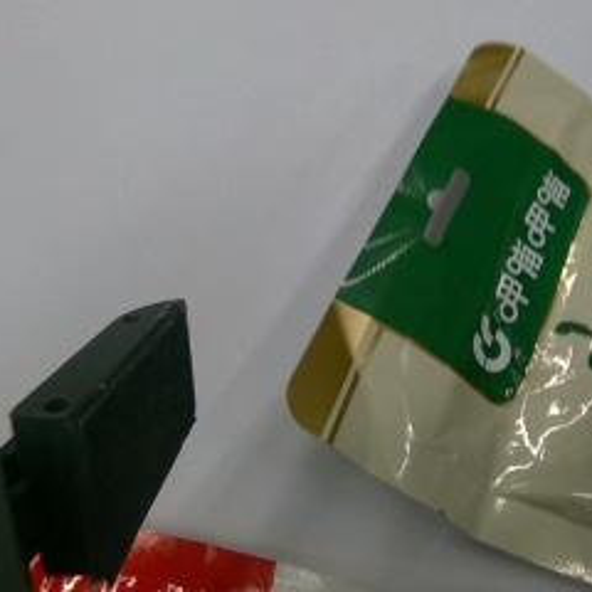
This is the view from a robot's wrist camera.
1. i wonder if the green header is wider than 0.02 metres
Yes
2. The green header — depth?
0.127 metres
